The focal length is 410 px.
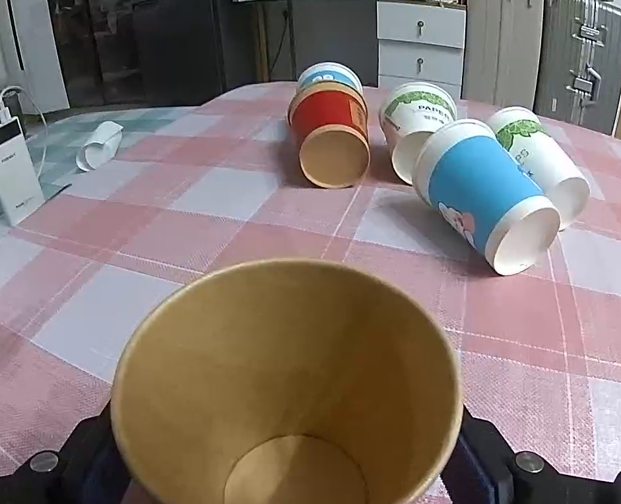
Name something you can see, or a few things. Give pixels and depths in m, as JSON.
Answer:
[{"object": "pink checked table", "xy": [598, 350], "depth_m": 0.181}]

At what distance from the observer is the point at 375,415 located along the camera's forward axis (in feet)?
0.39

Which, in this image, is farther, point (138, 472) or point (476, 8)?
point (476, 8)

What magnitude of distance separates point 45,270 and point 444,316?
26.6 centimetres

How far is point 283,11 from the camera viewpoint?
196.6 centimetres

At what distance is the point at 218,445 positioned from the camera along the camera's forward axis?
0.12m

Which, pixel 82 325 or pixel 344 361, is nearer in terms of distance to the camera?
pixel 344 361

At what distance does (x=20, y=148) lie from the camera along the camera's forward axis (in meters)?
0.45

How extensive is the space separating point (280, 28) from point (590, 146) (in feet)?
6.55

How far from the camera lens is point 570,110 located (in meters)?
1.32

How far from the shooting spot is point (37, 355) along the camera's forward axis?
18.5 centimetres

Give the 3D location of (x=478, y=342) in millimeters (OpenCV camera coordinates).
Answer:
(87, 45, 193)

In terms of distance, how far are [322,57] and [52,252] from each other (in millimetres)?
2120

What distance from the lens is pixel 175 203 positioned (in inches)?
12.32

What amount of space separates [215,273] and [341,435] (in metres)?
0.08

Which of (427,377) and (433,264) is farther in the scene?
(433,264)

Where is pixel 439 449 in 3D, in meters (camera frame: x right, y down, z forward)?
(0.027, 0.040, 0.073)

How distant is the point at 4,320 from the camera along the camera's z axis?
0.677ft
